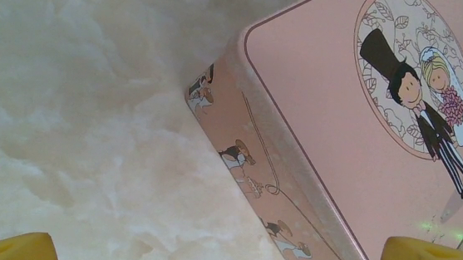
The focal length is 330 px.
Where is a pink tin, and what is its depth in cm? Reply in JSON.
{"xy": [346, 121], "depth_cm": 17.6}
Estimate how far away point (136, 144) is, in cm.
21.4
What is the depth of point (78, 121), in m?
0.202
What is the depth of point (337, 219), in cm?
16.2
